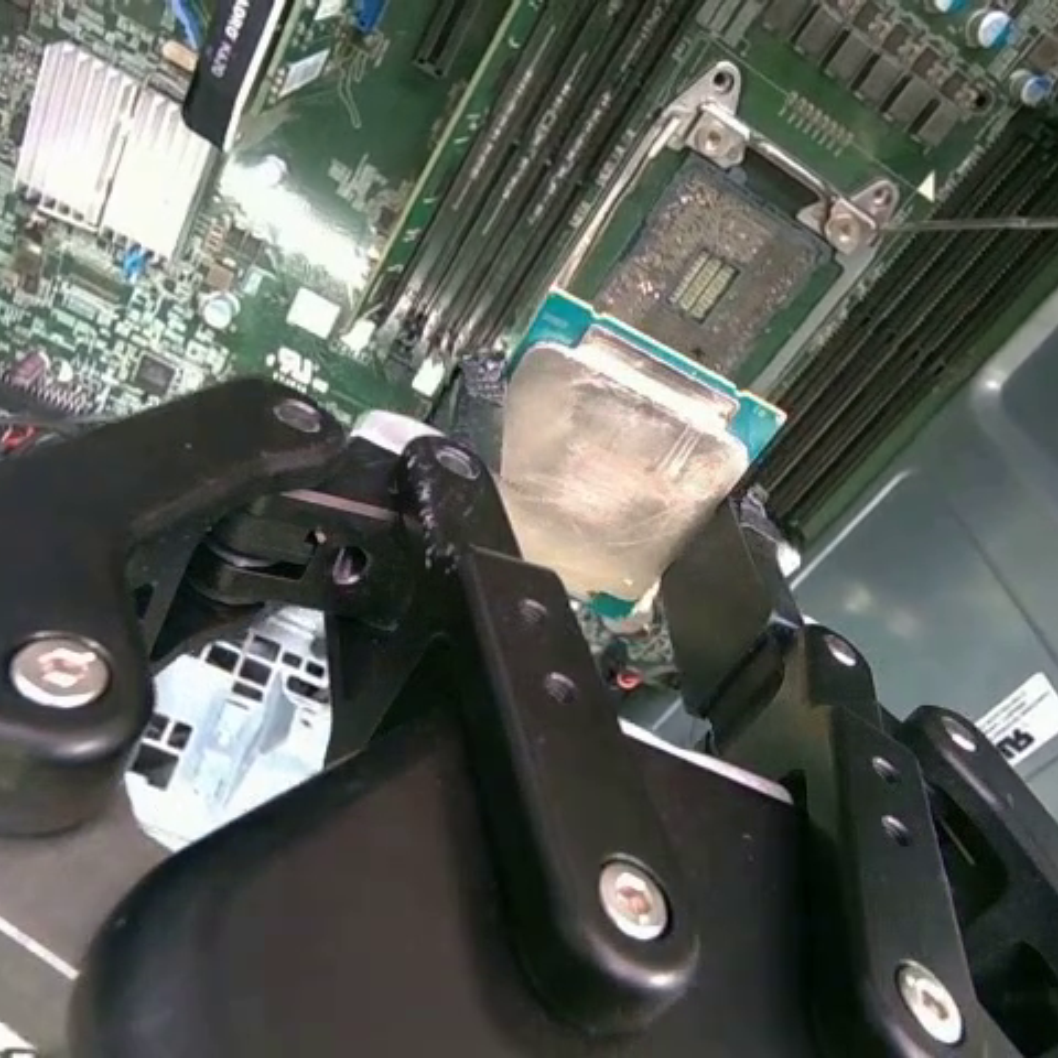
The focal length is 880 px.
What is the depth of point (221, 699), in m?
0.314
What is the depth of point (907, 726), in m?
0.113
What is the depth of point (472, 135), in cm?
22.6
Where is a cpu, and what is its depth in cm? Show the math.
Position in the image: (613, 466)
Endpoints: (504, 399), (702, 518)
Apparent span = sqrt((702 - 504)^2 + (518 - 399)^2) = 231 px
Physical span ≈ 4.0 cm
Depth = focal length * physical span / apparent span = 880 * 4.0 / 231 = 15.2 cm
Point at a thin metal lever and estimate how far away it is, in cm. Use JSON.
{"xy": [999, 219], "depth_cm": 22.1}
